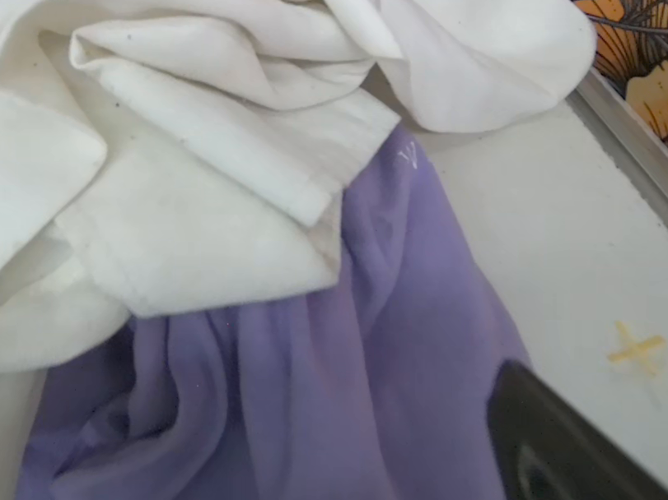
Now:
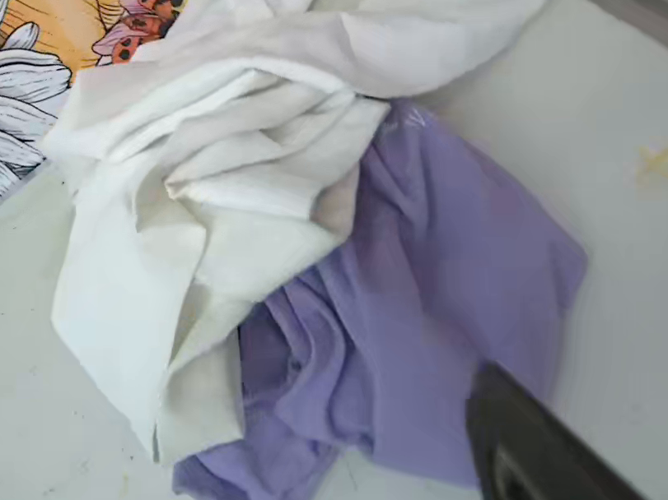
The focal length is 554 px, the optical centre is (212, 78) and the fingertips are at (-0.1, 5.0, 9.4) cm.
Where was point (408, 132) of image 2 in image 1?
[399, 167]
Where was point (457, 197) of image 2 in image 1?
[433, 287]
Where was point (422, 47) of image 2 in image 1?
[443, 71]
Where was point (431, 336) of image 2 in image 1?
[384, 479]
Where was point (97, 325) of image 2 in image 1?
out of view
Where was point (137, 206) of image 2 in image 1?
out of view
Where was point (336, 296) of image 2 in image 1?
[250, 352]
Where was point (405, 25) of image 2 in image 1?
[437, 35]
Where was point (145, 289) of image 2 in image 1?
out of view
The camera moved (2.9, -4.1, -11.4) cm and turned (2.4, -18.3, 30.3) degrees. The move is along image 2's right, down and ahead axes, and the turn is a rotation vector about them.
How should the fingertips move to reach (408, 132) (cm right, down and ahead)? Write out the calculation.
Match in image 1: (399, 167)
Lens distortion: small
Without the rotation = (399, 167) rotated by (-2.4, 18.3, -30.3) degrees = (654, 29)
Parallax in x = 654 - 408 = 246 px
Pixels from centre = 654 - 212 = 442 px
Depth = (focal length × move right - pixels from centre × move ahead) / parallax = (554 × 2.9 - 442 × (-11.4)) / 246 = (1606.6 - (-5038.8)) / 246 = 6645.4 / 246 = 27.0 cm
Right of the camera = (x - centre x) × depth / focal length = (408 - 212) × 27.0 / 554 = 9.6 cm
Down from the camera = (y - centre y) × depth / focal length = (132 - 78) × 27.0 / 554 = 2.6 cm
Offset = (right, down, depth) - fingertips = (9.6, 2.6, 27.0) - (-0.1, 5.0, 9.4) = (9.7, -2.4, 17.6) cm
Between the fingers? no
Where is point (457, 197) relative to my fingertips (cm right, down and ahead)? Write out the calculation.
Match in image 1: (433, 287)
Lens distortion: small
Without the rotation = (433, 287) rotated by (-2.4, 18.3, -30.3) degrees = (788, 136)
Parallax in x = 788 - 457 = 331 px
Pixels from centre = 788 - 212 = 576 px
Depth = (focal length × move right - pixels from centre × move ahead) / parallax = (554 × 2.9 - 576 × (-11.4)) / 331 = (1606.6 - (-6566.4)) / 331 = 8173 / 331 = 24.7 cm
Right of the camera ≈ 10.9 cm
Down from the camera ≈ 5.0 cm
Offset = (right, down, depth) - fingertips = (10.9, 5.0, 24.7) - (-0.1, 5.0, 9.4) = (11.0, 0.0, 15.3) cm
Between the fingers? no
